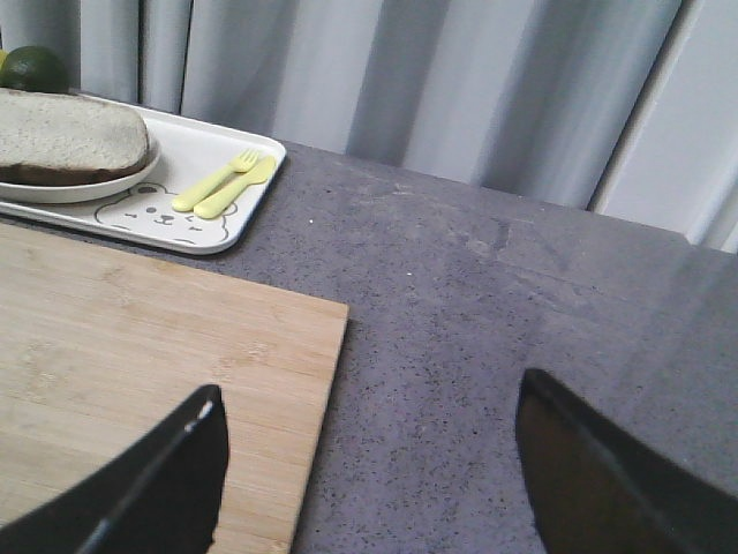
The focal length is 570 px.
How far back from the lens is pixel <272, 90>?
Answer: 0.745 m
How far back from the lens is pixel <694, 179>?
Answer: 0.686 m
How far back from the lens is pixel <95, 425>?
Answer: 0.307 m
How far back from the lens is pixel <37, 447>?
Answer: 0.290 m
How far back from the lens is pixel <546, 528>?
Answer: 0.101 m
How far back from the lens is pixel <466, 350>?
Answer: 0.447 m
